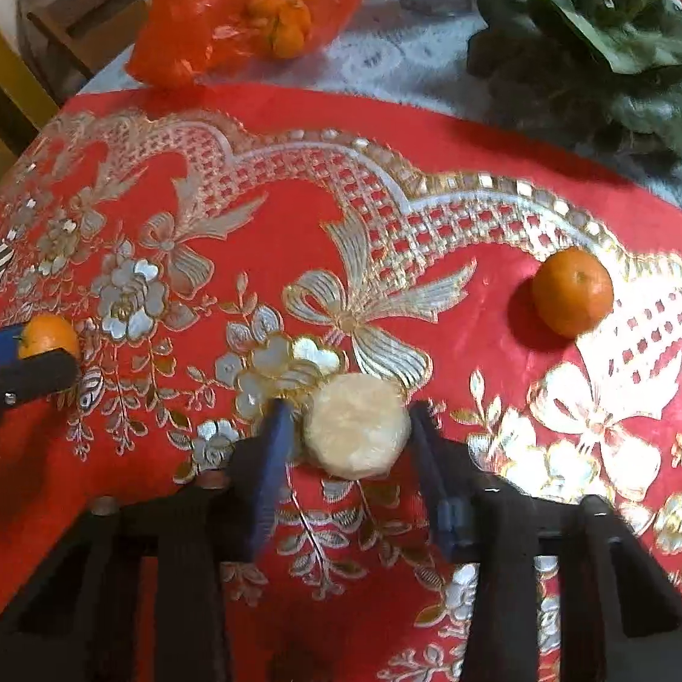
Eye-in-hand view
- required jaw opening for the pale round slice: 3.4 centimeters.
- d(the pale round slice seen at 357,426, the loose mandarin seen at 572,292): 8.6 centimeters.
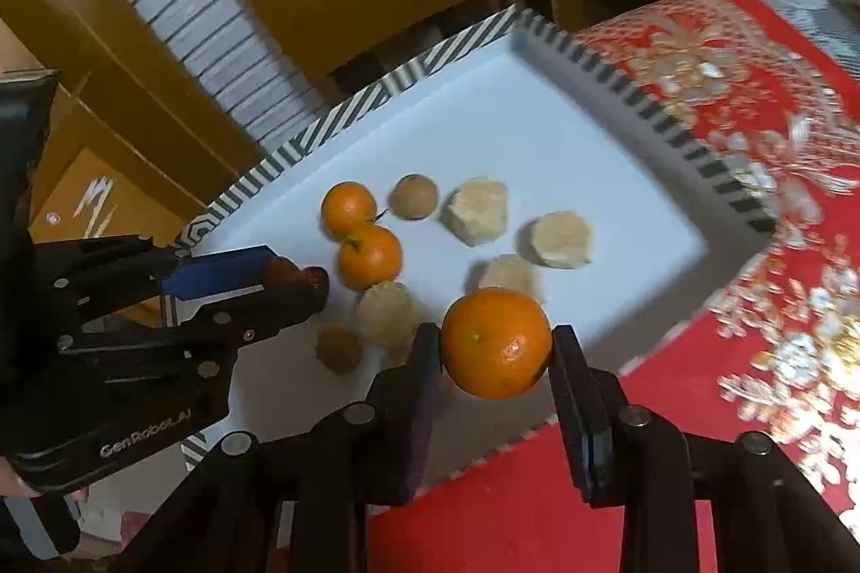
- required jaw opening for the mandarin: 3.1 centimeters.
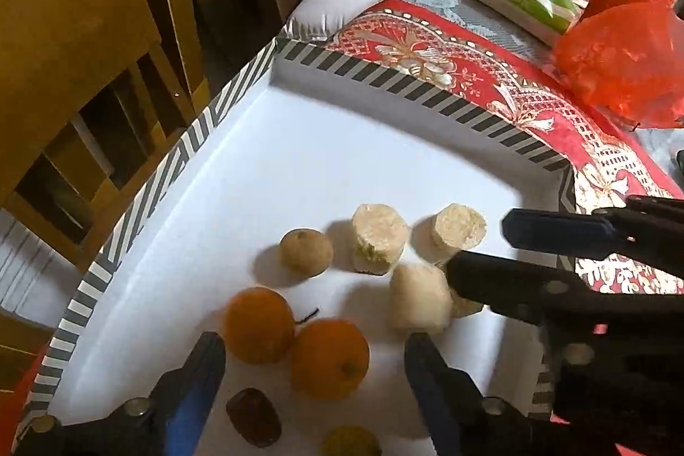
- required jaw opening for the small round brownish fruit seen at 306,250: 2.6 centimeters.
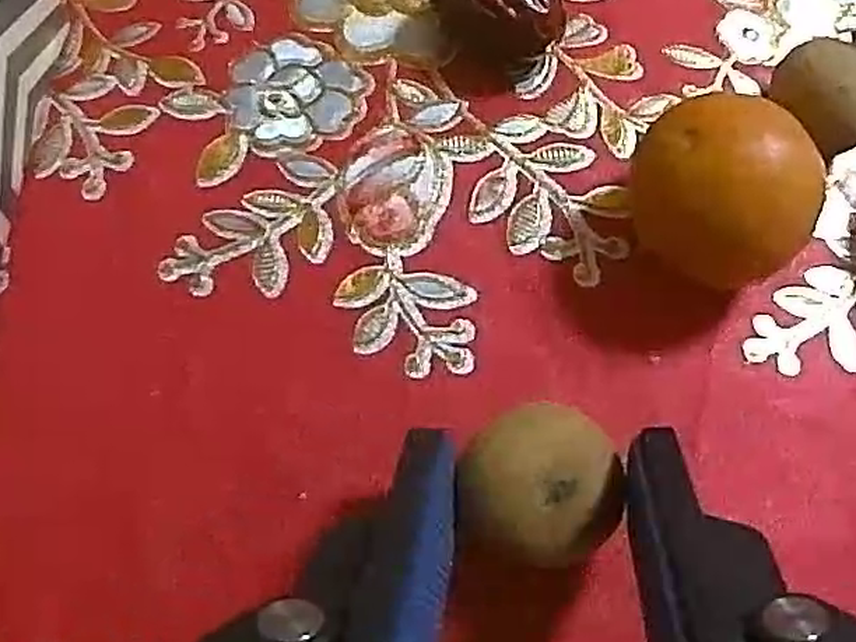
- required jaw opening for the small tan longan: 2.2 centimeters.
